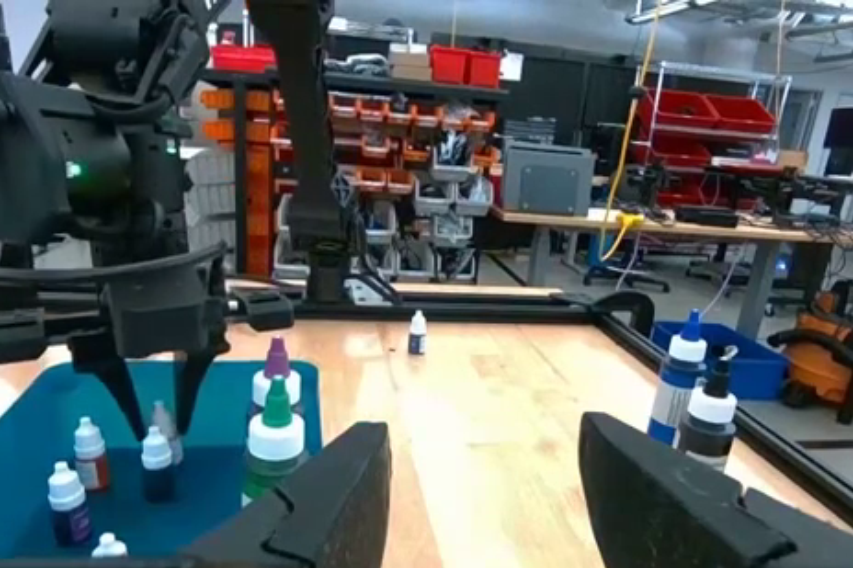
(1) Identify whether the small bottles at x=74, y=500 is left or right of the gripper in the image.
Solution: Left for the small bottles at x=74, y=500.
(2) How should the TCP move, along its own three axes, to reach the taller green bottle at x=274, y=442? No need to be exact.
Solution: The move is 0.09 m left, 0.10 m down and 0.16 m forward.
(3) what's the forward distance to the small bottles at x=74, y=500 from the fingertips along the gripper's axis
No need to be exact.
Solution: 0.18 m more.
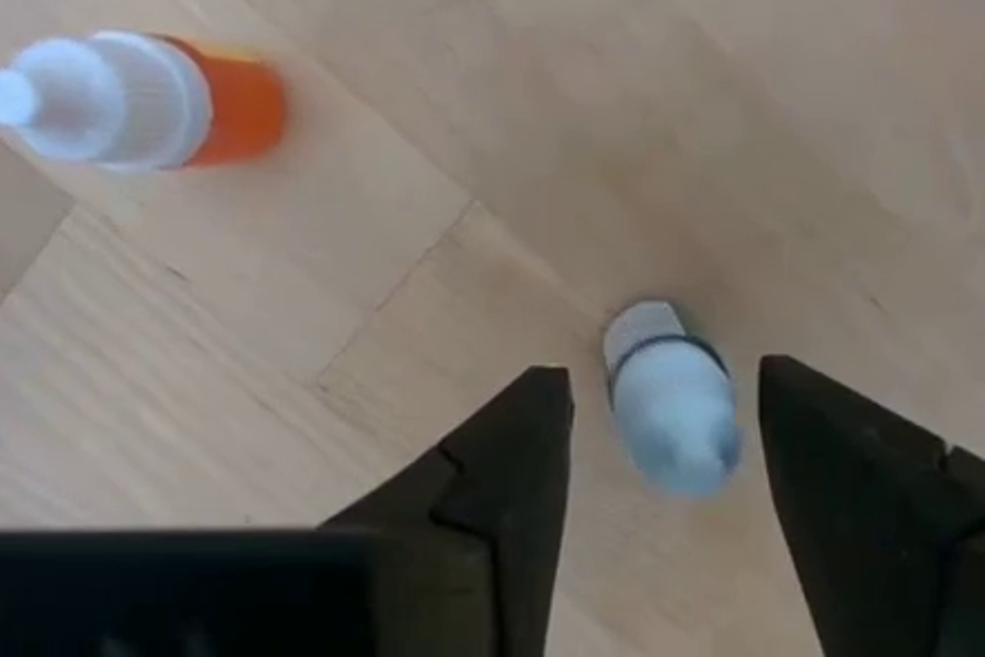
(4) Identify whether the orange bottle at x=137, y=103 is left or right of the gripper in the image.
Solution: Left for the orange bottle at x=137, y=103.
